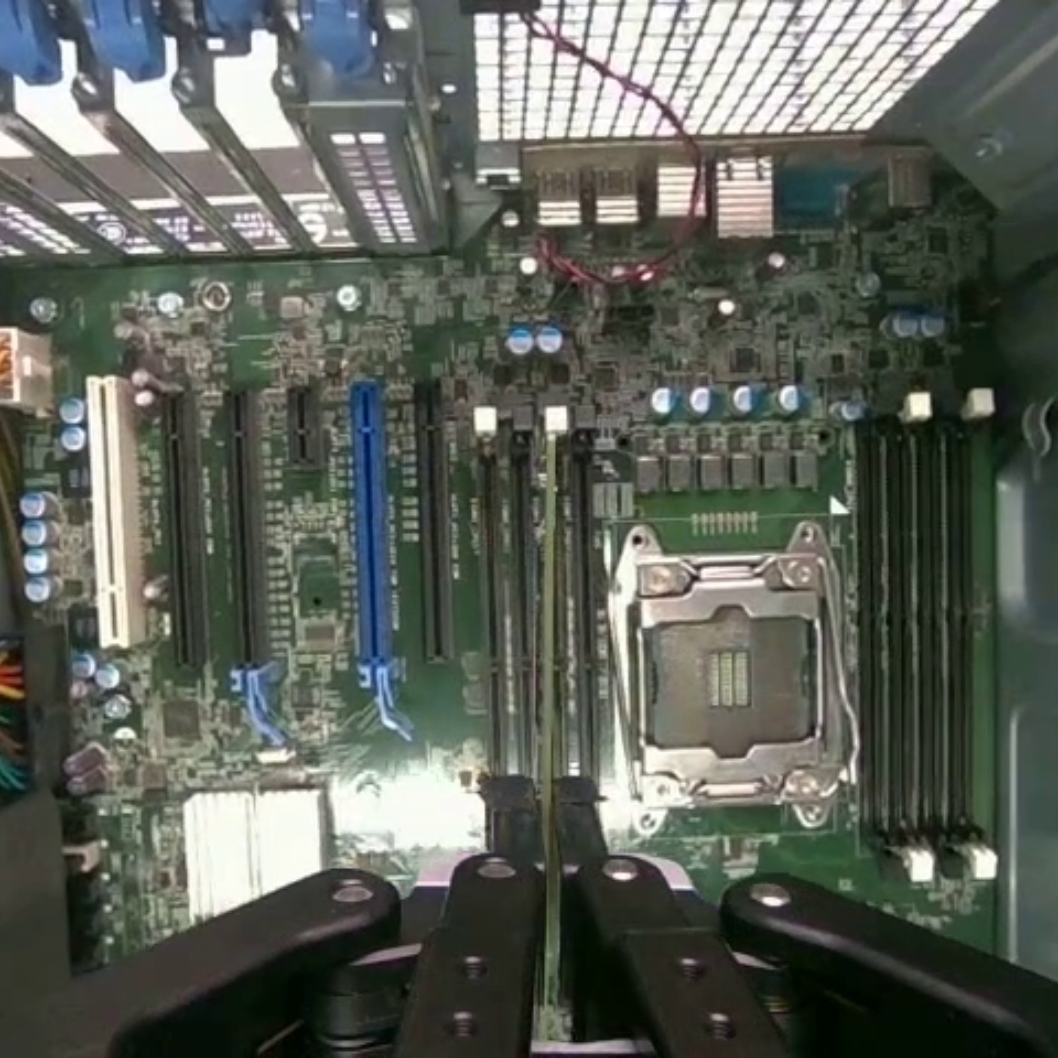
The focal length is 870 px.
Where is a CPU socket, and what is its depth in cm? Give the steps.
Location: (735, 710)
Opposite edges: (731, 555), (734, 804)
Size in pixels = √((734 − 731)² + (804 − 555)²) = 249 px
True size ≈ 8.3 cm
Depth = focal length × true size / size in pixels = 870 × 8.3 / 249 = 29.0 cm
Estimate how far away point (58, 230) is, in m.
0.249
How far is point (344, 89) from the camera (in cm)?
17.5
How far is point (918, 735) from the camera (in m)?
0.291
